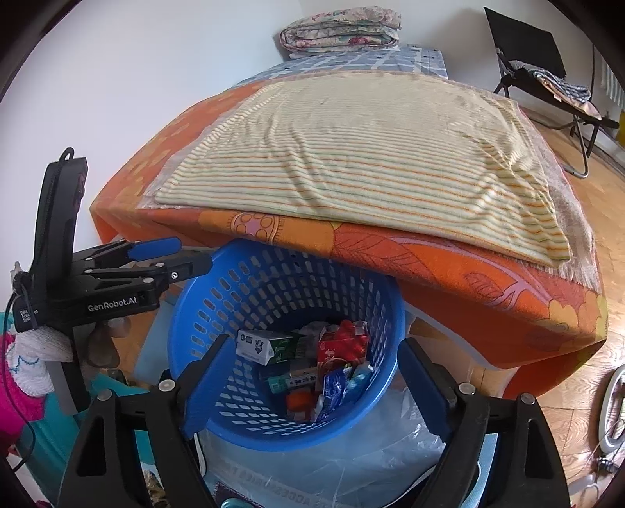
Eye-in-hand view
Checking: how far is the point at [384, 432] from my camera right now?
33.0 centimetres.

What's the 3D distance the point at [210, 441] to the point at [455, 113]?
74.4 centimetres.

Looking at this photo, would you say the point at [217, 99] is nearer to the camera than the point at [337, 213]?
No.

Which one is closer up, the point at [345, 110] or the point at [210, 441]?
The point at [345, 110].

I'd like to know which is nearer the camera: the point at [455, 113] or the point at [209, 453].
The point at [455, 113].

